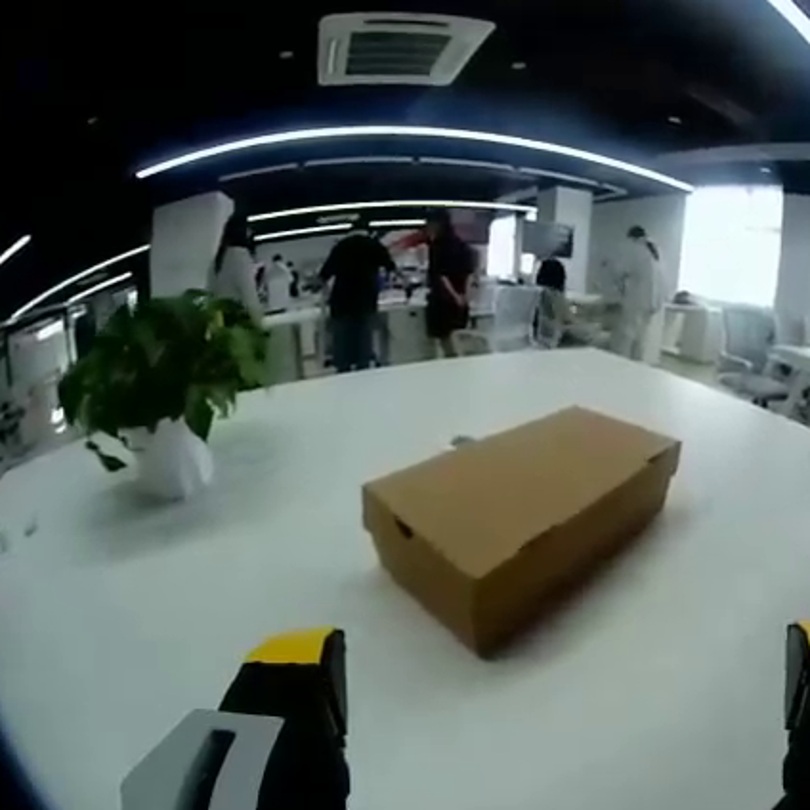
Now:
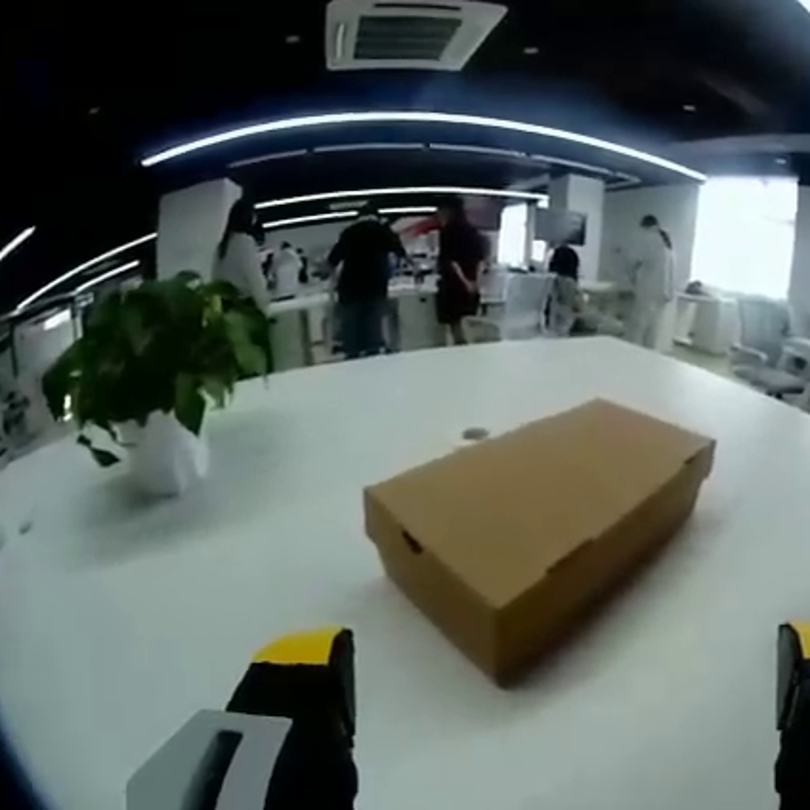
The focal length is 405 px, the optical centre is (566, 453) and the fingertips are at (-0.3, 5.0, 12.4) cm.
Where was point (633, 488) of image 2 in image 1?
[599, 483]
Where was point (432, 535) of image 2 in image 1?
[421, 522]
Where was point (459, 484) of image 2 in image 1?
[447, 481]
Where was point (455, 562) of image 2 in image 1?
[440, 541]
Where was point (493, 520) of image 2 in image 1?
[475, 509]
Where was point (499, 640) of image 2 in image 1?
[477, 612]
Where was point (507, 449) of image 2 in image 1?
[489, 451]
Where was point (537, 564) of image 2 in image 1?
[511, 544]
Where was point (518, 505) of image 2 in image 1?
[497, 496]
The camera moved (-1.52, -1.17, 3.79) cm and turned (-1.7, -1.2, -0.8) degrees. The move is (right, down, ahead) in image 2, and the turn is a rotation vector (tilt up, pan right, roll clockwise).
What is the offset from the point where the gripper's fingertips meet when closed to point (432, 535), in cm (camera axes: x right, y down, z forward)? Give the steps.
In image 1: (421, 522)
Lens distortion: small
Corrected for the turn = (421, 522) rotated by (1.7, 1.2, 0.8) degrees = (430, 507)
Disparity in y = 507 − 535 = -28 px
Pixels from centre = 507 − 453 = 54 px
Depth = (focal length × move down − pixels from centre × move ahead) / disparity = (405 × (-1.17) − 54 × 3.79) / (-28) = (-473.85 − 204.66) / (-28) = -678.51 / (-28) = 24.2 cm
Right of the camera ≈ -8.4 cm
Down from the camera ≈ 5.2 cm
Offset = (right, down, depth) − fingertips = (-8.4, 5.2, 24.2) − (-0.3, 5.0, 12.4) = (-8.1, 0.2, 11.8) cm
Between the fingers? no
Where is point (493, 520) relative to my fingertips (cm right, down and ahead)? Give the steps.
In image 1: (475, 509)
Lens distortion: small
Corrected for the turn = (475, 509) rotated by (1.7, 1.2, 0.8) degrees = (483, 495)
Disparity in y = 495 − 520 = -25 px
Pixels from centre = 495 − 453 = 42 px
Depth = (focal length × move down − pixels from centre × move ahead) / disparity = (405 × (-1.17) − 42 × 3.79) / (-25) = (-473.85 − 159.18) / (-25) = -633.03 / (-25) = 25.3 cm
Right of the camera = (x − centre x) × depth / focal length = (493 − 566) × 25.3 / 405 = -4.6 cm
Down from the camera = (y − centre y) × depth / focal length = (520 − 453) × 25.3 / 405 = 4.2 cm
Offset = (right, down, depth) − fingertips = (-4.6, 4.2, 25.3) − (-0.3, 5.0, 12.4) = (-4.3, -0.8, 12.9) cm
Between the fingers? no
